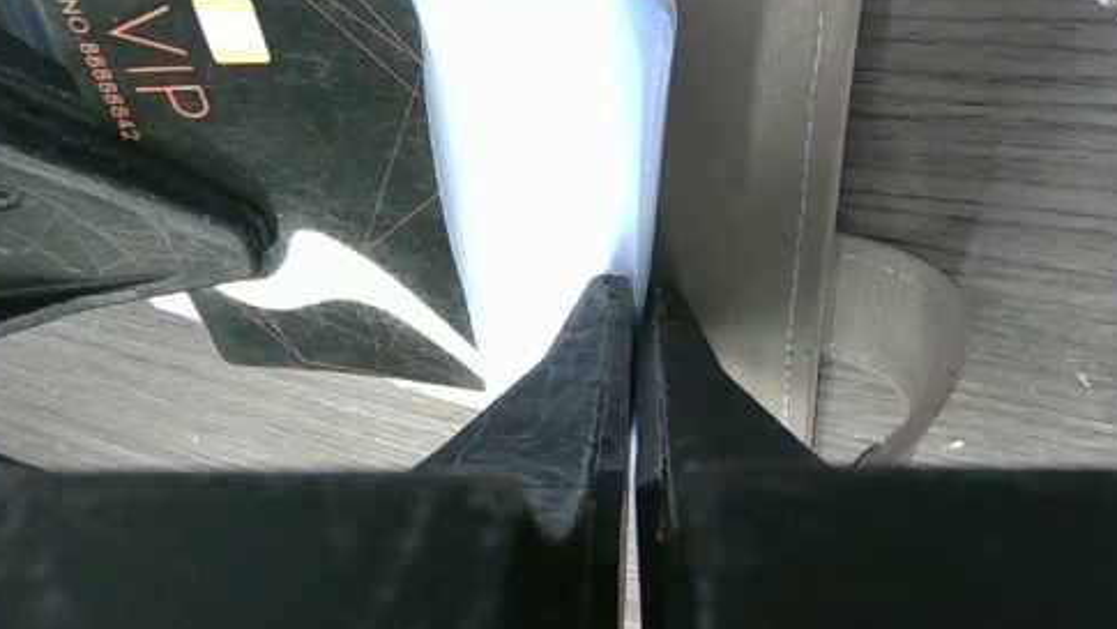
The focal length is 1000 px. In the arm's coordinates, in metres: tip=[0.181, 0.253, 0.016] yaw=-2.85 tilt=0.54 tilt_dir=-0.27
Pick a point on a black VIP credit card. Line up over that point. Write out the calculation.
Black VIP credit card: pixel (307, 93)
Where the gripper would land: (657, 286)
Error right in the image ≈ -0.052 m
Error up in the image ≈ 0.027 m
Image right, in the arm's axes = (cos(yaw), sin(yaw)) = (cos(-2.85), sin(-2.85)) = (-0.958, -0.287)
Image up, in the arm's axes = (-sin(yaw), cos(yaw)) = (0.287, -0.958)
Move = error right · image right + error up · image up = -0.052 · (-0.958, -0.287) + 0.027 · (0.287, -0.958) = (0.058, -0.011) m
Target = tip + move = (0.181, 0.253) + (0.058, -0.011) = (0.239, 0.242) m
Length of the move = √(0.058² + (-0.011)²) = 0.059 m
Lined up already (within 0.02 m)? 0.059 ≥ 0.02, so no
